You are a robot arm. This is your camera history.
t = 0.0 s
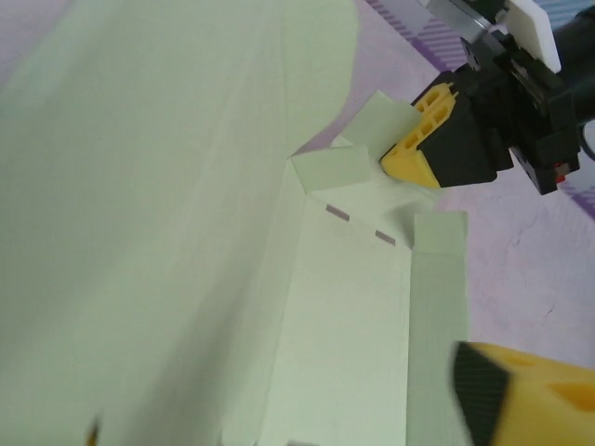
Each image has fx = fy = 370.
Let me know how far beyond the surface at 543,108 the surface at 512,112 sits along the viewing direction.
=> 31 mm.
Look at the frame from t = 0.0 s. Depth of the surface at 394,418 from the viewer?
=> 221 mm.
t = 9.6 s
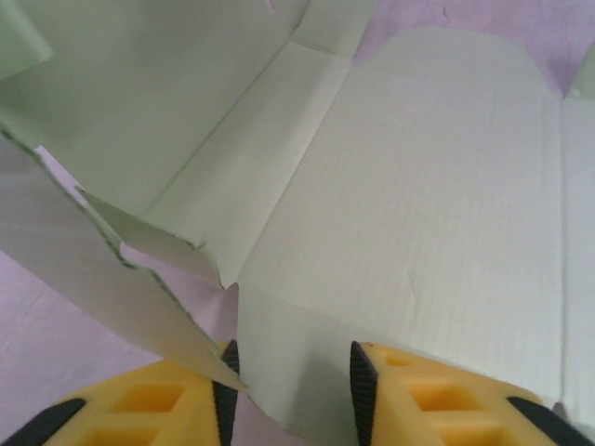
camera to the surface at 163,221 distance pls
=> 155 mm.
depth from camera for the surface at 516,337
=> 120 mm.
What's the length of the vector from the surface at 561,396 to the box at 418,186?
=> 86 mm.
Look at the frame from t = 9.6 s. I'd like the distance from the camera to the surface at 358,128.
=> 174 mm.
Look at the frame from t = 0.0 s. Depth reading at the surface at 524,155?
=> 211 mm.
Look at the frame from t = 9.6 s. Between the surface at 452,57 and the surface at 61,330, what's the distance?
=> 224 mm.
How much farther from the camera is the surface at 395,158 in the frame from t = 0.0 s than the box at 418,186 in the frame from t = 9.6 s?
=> 88 mm.
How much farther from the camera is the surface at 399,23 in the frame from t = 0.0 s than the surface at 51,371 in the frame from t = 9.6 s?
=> 444 mm.
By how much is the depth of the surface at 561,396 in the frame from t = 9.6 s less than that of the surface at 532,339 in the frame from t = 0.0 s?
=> 210 mm.
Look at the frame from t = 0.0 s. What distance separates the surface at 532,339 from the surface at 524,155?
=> 196 mm.
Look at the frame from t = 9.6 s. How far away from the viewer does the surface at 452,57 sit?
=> 192 mm.
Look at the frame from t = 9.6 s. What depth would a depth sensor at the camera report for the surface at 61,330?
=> 139 mm.
